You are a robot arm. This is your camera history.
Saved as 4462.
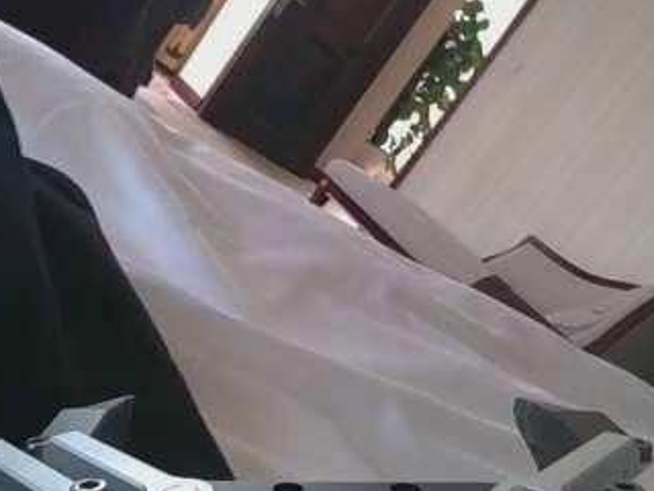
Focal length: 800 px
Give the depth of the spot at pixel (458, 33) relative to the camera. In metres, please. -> 5.05 meters
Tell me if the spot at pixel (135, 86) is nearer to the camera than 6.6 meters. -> Yes
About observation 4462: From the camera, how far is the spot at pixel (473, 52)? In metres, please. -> 4.93 meters
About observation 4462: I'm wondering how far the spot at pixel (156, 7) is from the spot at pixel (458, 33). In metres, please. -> 2.44 meters
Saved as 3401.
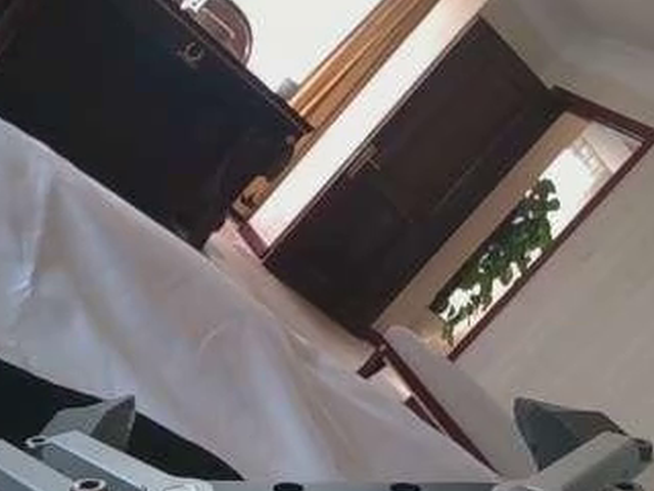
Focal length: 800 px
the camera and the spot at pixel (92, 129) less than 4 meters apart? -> Yes
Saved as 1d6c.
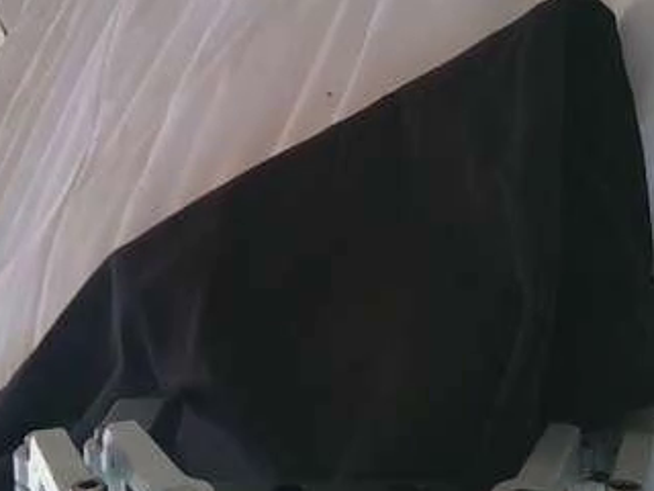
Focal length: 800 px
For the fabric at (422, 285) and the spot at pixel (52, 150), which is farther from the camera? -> The spot at pixel (52, 150)
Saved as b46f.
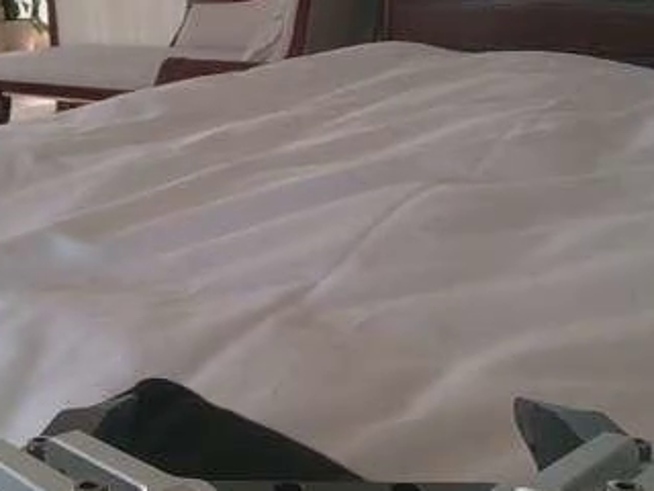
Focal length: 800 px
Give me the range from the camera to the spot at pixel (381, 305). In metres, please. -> 0.41 meters
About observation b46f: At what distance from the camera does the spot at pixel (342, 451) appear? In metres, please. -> 0.29 meters
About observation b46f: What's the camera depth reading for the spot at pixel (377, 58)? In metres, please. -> 1.35 meters
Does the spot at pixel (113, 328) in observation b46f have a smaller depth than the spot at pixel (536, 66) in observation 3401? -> Yes
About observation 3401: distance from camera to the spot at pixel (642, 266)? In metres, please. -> 4.14 meters
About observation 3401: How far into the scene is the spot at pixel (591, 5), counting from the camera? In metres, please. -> 4.74 meters
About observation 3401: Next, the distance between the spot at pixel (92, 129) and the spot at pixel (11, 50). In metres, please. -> 0.45 meters
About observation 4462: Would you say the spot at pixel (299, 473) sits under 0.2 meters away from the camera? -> No
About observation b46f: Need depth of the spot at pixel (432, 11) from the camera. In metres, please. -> 3.00 meters
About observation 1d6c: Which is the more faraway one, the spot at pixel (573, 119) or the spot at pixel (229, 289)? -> The spot at pixel (229, 289)
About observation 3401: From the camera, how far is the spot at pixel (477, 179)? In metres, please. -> 5.20 meters
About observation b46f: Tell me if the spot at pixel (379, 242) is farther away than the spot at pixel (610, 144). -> No
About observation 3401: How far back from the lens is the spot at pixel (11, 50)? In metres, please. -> 2.63 meters
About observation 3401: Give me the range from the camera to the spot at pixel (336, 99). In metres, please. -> 5.04 meters
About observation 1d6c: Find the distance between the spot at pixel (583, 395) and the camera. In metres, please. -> 0.16 meters
